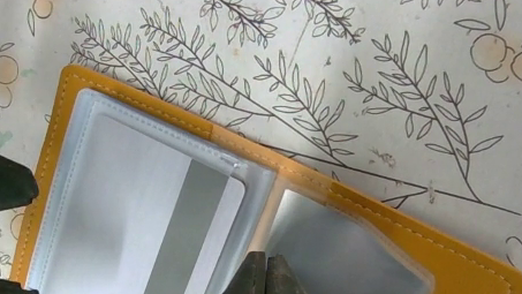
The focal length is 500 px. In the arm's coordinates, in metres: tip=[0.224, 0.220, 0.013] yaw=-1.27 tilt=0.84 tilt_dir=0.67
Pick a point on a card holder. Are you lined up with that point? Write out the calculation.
Card holder: at (168, 196)
Going straight down, the gripper lands at: (277, 257)
Offset right in the image: about -0.033 m
Offset up in the image: about 0.019 m
Image right, in the arm's axes = (cos(yaw), sin(yaw)) = (cos(-1.27), sin(-1.27)) = (0.296, -0.955)
Image up, in the arm's axes = (-sin(yaw), cos(yaw)) = (0.955, 0.296)
Move = offset right * image right + offset up * image up = -0.033 * (0.296, -0.955) + 0.019 * (0.955, 0.296) = (0.008, 0.037) m
New position = tip + move = (0.224, 0.220) + (0.008, 0.037) = (0.232, 0.257) m
Distance to move = sqrt(0.008^2 + 0.037^2) = 0.038 m
Lined up (within 0.02 m)? 0.038 >= 0.02, so no
